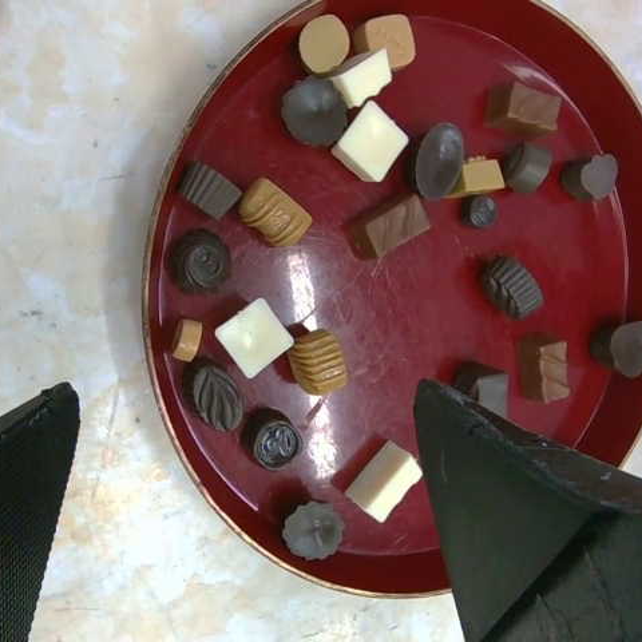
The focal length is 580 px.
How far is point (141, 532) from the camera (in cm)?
27.2
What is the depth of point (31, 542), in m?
0.116
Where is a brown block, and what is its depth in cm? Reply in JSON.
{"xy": [522, 113], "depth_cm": 29.2}
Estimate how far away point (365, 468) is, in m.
0.298
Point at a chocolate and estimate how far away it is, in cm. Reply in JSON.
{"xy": [199, 257], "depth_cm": 24.8}
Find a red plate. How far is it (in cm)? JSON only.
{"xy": [408, 313], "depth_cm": 30.0}
